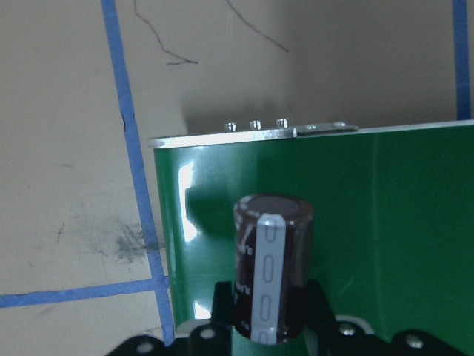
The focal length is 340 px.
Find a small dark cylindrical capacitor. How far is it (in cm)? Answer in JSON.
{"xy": [274, 224], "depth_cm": 12.3}
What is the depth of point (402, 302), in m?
0.204
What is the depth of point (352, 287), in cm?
20.2
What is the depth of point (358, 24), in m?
0.241
